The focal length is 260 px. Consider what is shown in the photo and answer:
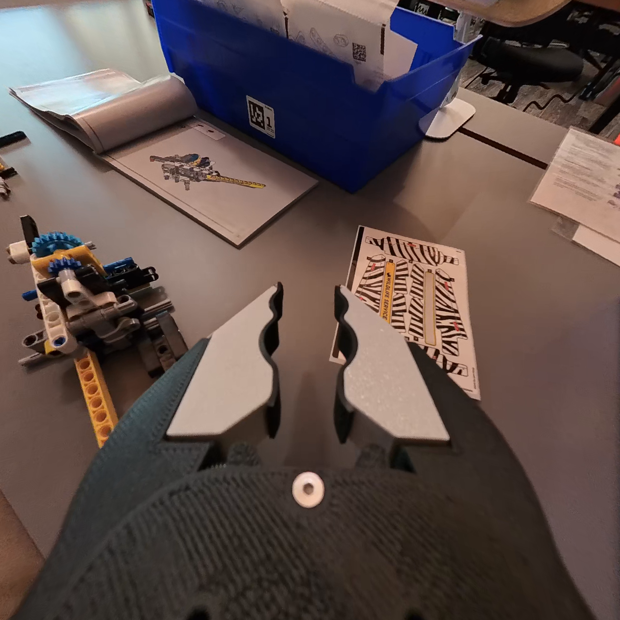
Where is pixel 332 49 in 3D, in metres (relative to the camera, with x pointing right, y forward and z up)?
(0.017, 0.202, 0.202)

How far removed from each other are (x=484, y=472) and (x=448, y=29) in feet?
1.438

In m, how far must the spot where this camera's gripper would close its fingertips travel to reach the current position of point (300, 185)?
0.172

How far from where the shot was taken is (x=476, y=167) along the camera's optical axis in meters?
0.343

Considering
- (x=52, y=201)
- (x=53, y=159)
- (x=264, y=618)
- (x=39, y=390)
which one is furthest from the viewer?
(x=53, y=159)

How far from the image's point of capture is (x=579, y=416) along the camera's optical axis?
0.594 ft

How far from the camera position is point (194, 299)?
0.197 metres

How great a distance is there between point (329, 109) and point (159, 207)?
17.8cm

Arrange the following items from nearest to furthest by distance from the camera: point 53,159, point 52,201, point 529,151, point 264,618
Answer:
point 264,618 < point 52,201 < point 53,159 < point 529,151

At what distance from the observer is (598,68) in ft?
8.944

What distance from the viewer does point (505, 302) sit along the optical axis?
227 millimetres

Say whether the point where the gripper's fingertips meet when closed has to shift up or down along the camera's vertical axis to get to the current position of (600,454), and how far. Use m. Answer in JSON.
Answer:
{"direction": "down", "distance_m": 0.108}

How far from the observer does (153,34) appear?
0.457 metres

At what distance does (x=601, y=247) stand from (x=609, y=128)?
3127mm

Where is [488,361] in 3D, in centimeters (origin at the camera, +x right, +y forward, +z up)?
(13.5, 19.6, -3.9)

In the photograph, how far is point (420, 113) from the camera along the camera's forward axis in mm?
285

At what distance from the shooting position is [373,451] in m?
0.059

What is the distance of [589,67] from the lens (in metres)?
2.830

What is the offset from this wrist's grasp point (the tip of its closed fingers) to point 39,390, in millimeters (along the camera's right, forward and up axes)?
(-160, 1, -62)

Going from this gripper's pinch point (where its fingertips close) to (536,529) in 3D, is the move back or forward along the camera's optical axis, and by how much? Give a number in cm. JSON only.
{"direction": "back", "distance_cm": 10.5}

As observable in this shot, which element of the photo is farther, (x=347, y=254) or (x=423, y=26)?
(x=423, y=26)

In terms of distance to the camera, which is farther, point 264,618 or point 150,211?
point 150,211

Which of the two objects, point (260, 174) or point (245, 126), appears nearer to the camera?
point (260, 174)

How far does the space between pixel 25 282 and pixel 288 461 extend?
226 millimetres

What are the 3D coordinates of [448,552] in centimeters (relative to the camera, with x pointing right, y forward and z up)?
(2.3, 4.2, -4.0)

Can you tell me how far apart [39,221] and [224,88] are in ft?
0.757

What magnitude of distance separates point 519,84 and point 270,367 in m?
2.500
